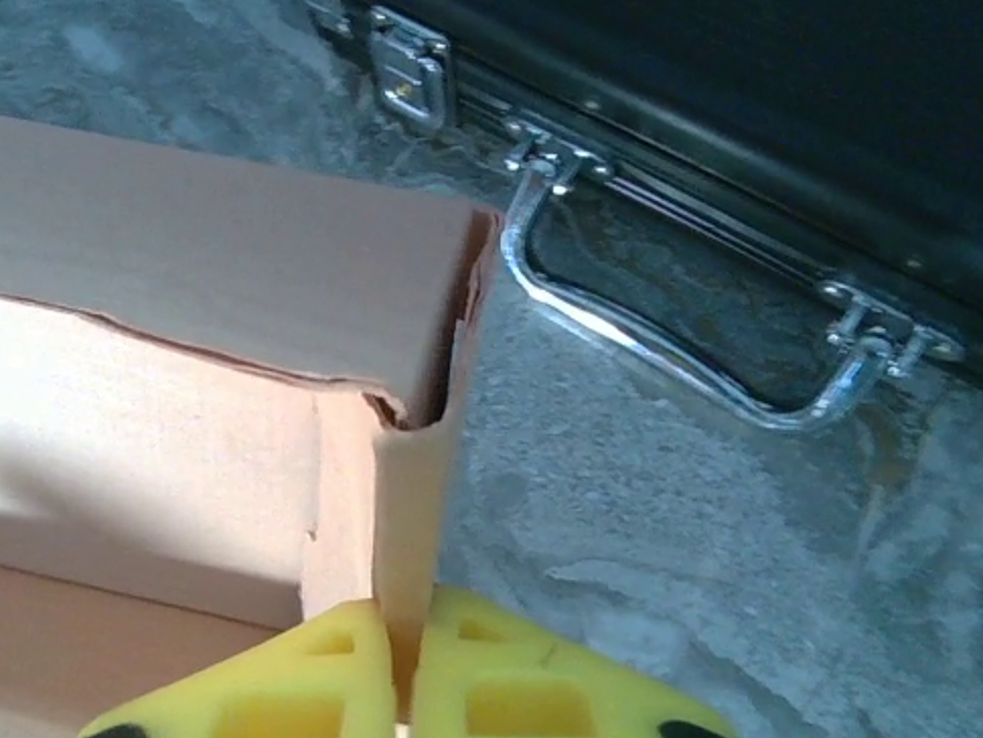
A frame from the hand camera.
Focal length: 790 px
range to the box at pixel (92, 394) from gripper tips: 6 centimetres
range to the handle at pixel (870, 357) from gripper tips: 15 centimetres
